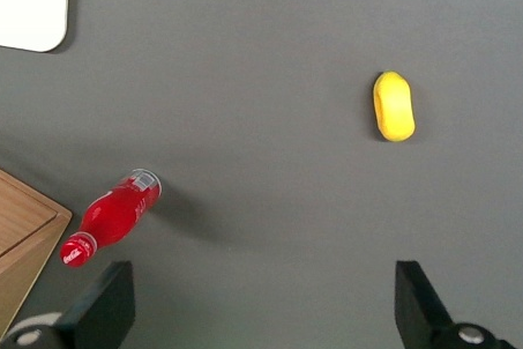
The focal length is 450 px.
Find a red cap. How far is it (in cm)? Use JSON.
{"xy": [80, 246], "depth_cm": 42.4}
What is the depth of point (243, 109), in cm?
57.5
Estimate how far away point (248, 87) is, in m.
0.569
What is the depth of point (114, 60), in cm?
56.6
